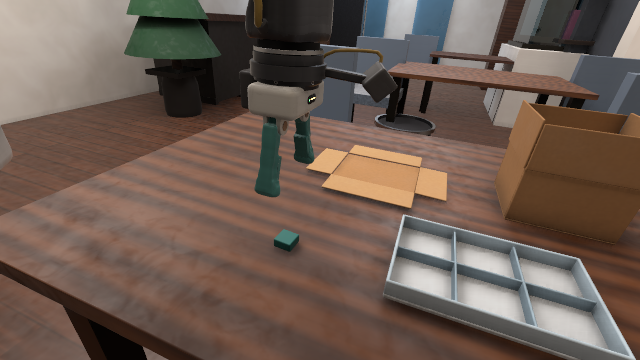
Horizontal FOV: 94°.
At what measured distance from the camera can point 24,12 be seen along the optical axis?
2.70 meters

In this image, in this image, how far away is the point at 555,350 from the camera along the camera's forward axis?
28.4 cm

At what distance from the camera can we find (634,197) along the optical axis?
0.41m

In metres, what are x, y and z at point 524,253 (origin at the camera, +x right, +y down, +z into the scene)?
(0.270, 0.097, 0.394)

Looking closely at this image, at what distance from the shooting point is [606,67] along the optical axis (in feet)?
6.44

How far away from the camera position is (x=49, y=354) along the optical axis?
0.97 m

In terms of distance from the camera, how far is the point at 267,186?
27.9 cm

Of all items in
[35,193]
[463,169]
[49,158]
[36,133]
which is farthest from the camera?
[36,133]

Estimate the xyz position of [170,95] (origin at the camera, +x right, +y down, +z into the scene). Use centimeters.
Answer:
(-154.2, -87.2, 307.6)

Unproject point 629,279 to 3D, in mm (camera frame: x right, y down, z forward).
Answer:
(399, 128, 384)

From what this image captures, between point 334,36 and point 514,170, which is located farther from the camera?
point 334,36

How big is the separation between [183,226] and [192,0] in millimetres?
3070

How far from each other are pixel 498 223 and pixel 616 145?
0.581ft

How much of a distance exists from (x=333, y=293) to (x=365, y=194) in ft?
0.72

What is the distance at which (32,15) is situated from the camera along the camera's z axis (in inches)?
108.34

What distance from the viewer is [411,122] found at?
2.27m

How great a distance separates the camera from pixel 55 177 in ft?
6.42

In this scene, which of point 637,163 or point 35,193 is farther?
point 35,193

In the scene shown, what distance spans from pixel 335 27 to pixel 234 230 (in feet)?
20.65

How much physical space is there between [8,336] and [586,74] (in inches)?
129.08

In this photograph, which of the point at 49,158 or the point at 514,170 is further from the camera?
the point at 49,158

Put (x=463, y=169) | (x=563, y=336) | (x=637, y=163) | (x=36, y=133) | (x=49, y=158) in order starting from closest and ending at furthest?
(x=563, y=336) → (x=637, y=163) → (x=463, y=169) → (x=49, y=158) → (x=36, y=133)

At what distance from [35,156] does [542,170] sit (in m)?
3.01
